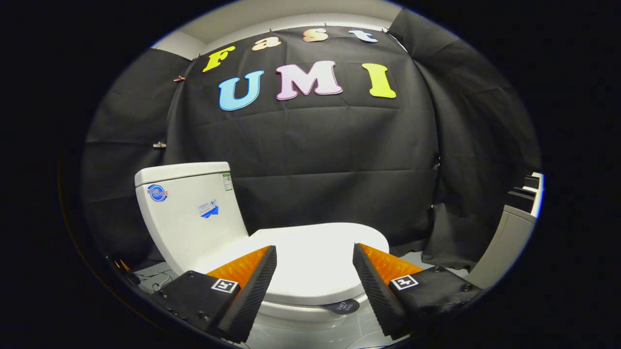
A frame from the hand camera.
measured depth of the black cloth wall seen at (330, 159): 75.9 cm.
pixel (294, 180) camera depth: 77.8 cm.
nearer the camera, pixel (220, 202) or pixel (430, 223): Pixel (220, 202).
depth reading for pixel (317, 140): 75.3 cm.
